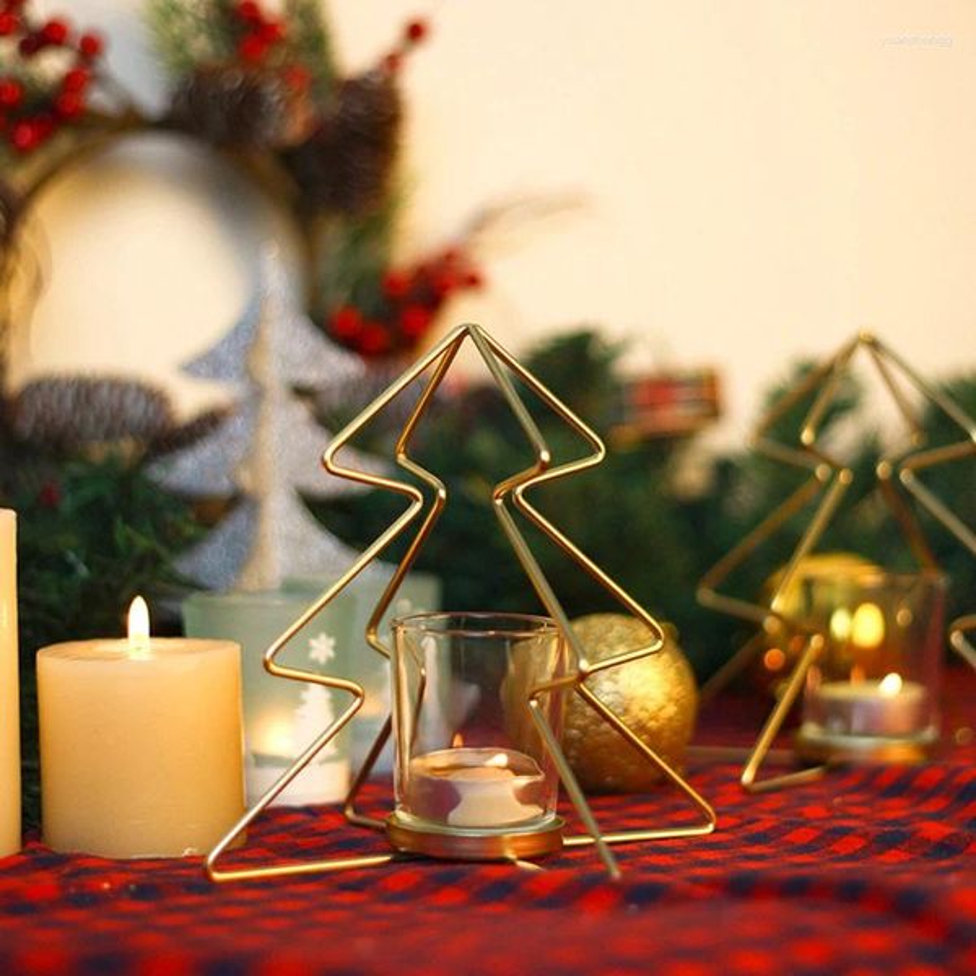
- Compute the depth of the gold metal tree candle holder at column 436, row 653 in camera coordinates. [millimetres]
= 683
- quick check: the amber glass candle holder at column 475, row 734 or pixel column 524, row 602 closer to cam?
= amber glass candle holder at column 475, row 734
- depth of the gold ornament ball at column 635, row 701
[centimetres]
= 77.1
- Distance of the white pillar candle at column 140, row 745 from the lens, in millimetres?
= 687
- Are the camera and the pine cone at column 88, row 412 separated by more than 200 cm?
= no
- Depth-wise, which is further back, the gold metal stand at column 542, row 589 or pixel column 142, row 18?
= pixel column 142, row 18
